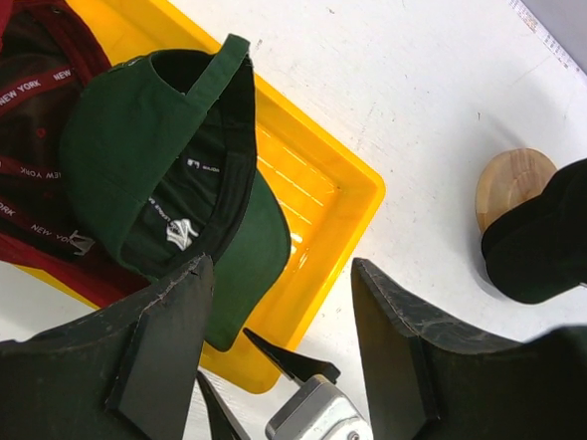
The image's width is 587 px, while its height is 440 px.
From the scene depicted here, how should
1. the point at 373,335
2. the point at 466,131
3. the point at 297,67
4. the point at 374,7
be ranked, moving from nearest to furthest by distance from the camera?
the point at 373,335 < the point at 297,67 < the point at 374,7 < the point at 466,131

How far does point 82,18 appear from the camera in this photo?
337 mm

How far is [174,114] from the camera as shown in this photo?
238mm

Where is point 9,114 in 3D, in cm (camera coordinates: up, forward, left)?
(8.7, 32.2, 23.6)

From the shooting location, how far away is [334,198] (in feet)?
1.477

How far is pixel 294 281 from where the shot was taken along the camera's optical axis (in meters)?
0.425

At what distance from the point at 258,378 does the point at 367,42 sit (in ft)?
1.311

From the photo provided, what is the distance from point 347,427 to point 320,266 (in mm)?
228

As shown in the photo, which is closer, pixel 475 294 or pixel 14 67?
pixel 14 67

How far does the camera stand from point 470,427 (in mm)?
55

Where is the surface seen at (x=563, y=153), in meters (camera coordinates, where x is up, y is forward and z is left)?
(0.102, 0.595, -0.416)

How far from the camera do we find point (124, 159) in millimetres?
259

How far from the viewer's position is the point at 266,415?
0.425 m

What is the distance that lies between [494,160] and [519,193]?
0.055 metres

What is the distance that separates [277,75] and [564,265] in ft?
1.257

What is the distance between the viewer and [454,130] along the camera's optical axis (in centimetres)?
51.8

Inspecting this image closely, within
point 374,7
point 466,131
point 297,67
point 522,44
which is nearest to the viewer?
point 297,67

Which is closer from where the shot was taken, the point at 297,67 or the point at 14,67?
the point at 14,67

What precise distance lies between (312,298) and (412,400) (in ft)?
1.032

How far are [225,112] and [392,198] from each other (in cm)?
22.9

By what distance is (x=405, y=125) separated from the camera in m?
0.491

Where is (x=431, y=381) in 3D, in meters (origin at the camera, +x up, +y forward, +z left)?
(-0.026, 0.062, -0.022)
